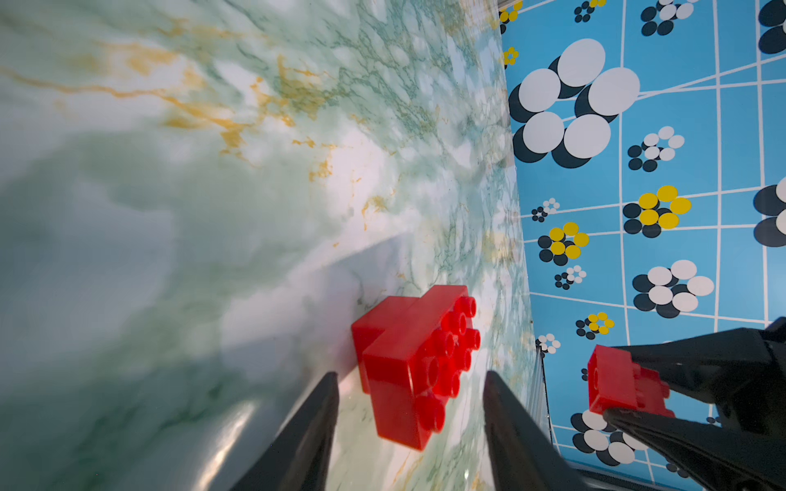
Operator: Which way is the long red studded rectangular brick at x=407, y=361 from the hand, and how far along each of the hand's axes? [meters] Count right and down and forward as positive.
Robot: 0.001, -0.012, 0.000
